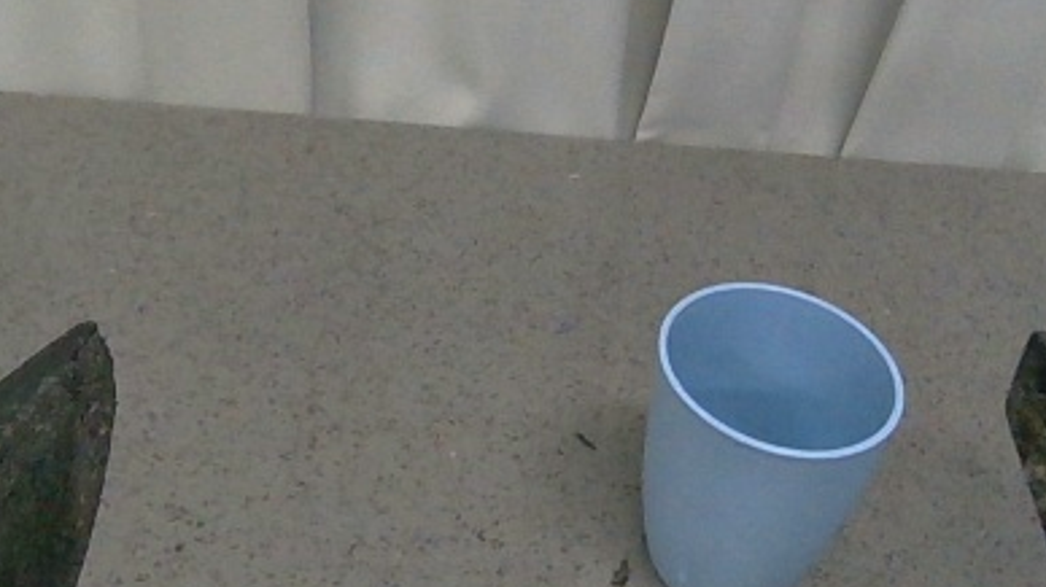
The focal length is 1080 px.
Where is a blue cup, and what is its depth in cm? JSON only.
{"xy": [775, 407], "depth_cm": 40.0}
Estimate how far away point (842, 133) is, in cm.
66.7
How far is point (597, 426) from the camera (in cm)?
46.3
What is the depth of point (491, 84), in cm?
65.0
